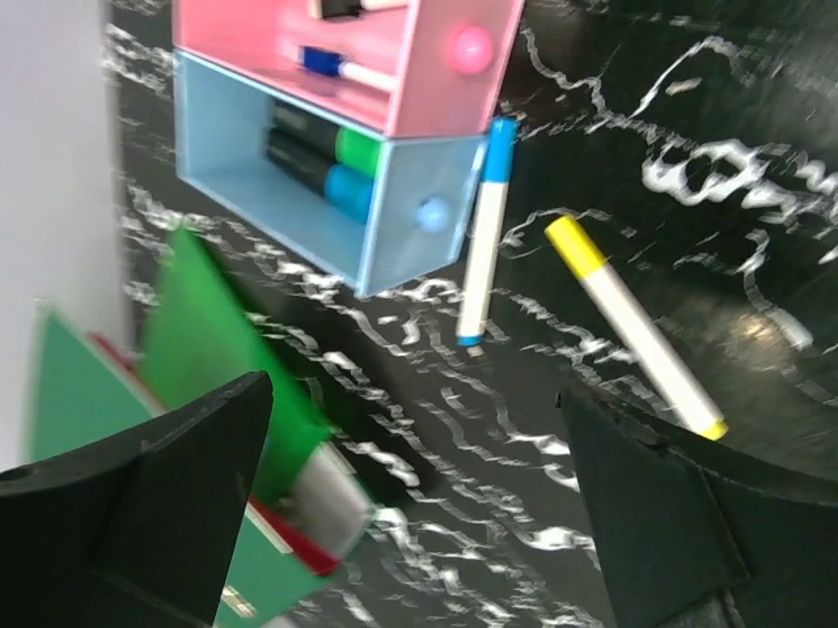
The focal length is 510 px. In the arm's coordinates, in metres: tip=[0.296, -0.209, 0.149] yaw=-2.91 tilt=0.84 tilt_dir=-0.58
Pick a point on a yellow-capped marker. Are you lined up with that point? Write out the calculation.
Yellow-capped marker: at (671, 376)
Spot straight below the gripper: (585, 295)
Error right in the image ≈ 0.044 m
Error up in the image ≈ -0.031 m
Image right, in the arm's axes = (cos(yaw), sin(yaw)) = (cos(-2.91), sin(-2.91)) = (-0.973, -0.230)
Image up, in the arm's axes = (-sin(yaw), cos(yaw)) = (0.230, -0.973)
Move = error right * image right + error up * image up = 0.044 * (-0.973, -0.230) + (-0.031) * (0.230, -0.973) = (-0.050, 0.020) m
Target = tip + move = (0.296, -0.209) + (-0.050, 0.020) = (0.246, -0.189) m
Distance to move = sqrt((-0.050)^2 + 0.020^2) = 0.054 m
Lined up (within 0.02 m)? 0.054 >= 0.02, so no
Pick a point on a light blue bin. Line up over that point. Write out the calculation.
Light blue bin: at (411, 236)
Spot straight below the gripper: (585, 295)
Error right in the image ≈ -0.071 m
Error up in the image ≈ 0.028 m
Image right, in the arm's axes = (cos(yaw), sin(yaw)) = (cos(-2.91), sin(-2.91)) = (-0.973, -0.230)
Image up, in the arm's axes = (-sin(yaw), cos(yaw)) = (0.230, -0.973)
Move = error right * image right + error up * image up = -0.071 * (-0.973, -0.230) + 0.028 * (0.230, -0.973) = (0.076, -0.011) m
Target = tip + move = (0.296, -0.209) + (0.076, -0.011) = (0.372, -0.220) m
Distance to move = sqrt(0.076^2 + (-0.011)^2) = 0.077 m
Already lined up (within 0.02 m)? 0.077 >= 0.02, so no
